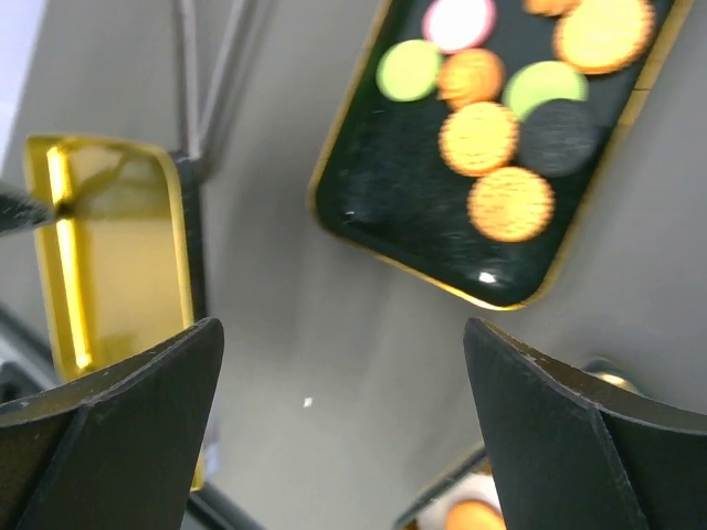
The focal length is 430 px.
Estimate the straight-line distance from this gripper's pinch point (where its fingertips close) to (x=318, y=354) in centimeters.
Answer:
20.3

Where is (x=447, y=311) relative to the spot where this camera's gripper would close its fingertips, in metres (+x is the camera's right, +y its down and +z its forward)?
(0.069, 0.010, 0.152)

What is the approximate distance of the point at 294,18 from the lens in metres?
0.371

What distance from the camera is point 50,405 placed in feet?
0.248

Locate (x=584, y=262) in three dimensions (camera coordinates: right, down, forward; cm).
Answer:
(14.2, -0.4, 26.5)

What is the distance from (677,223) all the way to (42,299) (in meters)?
0.627

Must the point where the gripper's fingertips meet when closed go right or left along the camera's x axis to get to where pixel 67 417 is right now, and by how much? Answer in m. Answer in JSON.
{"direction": "left", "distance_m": 0.042}

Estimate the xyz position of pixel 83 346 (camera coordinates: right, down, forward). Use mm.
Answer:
(-193, 56, 307)

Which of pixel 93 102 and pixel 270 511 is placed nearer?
pixel 270 511

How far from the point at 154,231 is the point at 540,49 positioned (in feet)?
0.861

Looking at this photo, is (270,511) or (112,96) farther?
(112,96)

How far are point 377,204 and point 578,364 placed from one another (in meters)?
0.172

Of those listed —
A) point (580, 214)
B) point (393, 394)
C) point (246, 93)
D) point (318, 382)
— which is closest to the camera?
point (580, 214)

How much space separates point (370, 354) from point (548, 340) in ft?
0.406

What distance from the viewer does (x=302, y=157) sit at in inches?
14.19

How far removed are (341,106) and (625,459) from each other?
0.329m

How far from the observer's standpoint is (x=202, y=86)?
1.360ft

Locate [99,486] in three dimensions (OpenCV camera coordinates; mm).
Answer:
(-45, 39, 76)

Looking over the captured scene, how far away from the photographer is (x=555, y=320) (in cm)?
27.0

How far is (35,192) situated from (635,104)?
0.374m

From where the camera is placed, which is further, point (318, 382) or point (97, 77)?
point (97, 77)

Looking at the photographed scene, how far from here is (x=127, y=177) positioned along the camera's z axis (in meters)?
0.230

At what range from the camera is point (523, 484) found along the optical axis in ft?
0.323

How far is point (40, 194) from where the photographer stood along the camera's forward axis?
274 millimetres

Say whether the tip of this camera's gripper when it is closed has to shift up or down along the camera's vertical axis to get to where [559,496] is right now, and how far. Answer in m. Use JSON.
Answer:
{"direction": "down", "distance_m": 0.023}

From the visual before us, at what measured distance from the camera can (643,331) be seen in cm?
24.9

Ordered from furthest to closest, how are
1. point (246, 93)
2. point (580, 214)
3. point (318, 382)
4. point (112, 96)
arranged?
point (112, 96)
point (246, 93)
point (318, 382)
point (580, 214)
